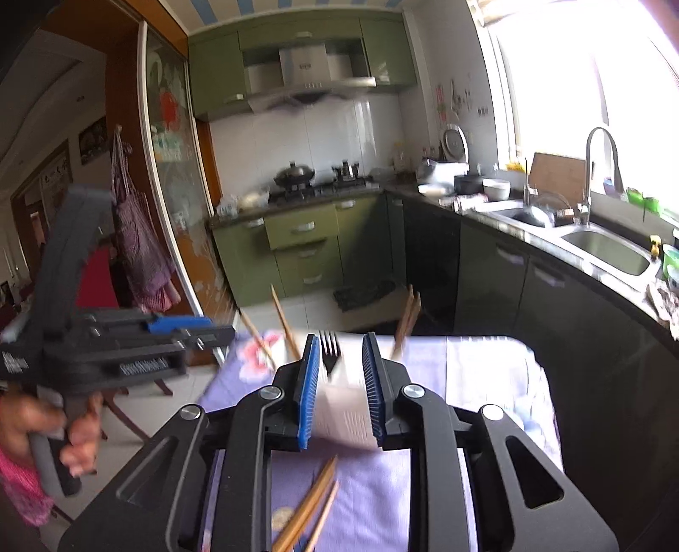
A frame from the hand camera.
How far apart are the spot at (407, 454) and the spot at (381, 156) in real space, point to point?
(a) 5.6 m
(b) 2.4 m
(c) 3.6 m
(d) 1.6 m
b
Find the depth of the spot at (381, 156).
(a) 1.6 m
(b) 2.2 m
b
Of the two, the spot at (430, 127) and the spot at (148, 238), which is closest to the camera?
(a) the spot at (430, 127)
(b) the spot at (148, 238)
b
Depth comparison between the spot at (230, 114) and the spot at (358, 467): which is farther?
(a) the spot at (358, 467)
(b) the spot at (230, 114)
b
